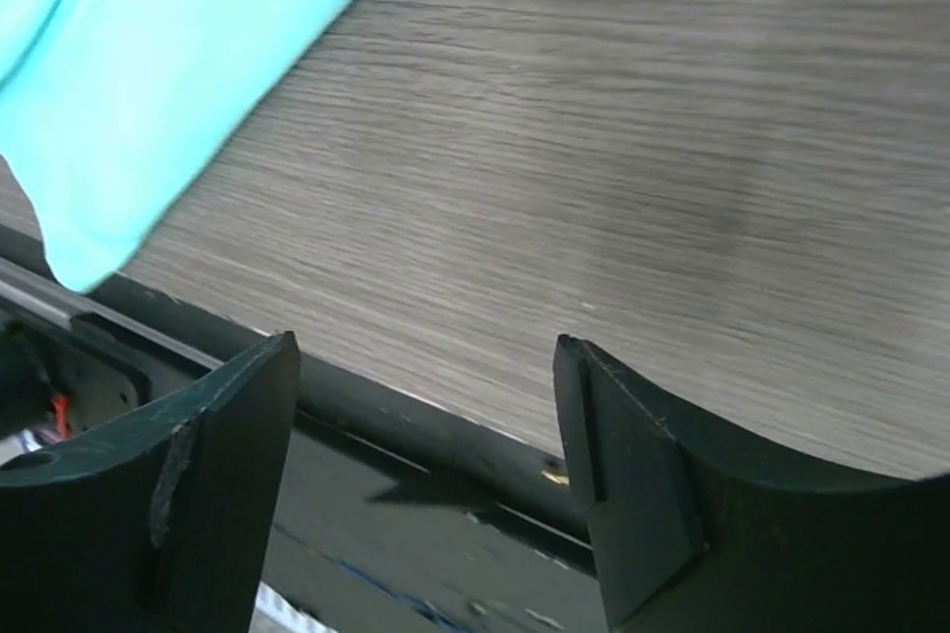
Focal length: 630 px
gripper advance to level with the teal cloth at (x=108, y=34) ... 16.8 cm
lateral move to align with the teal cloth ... Left by 13.8 cm
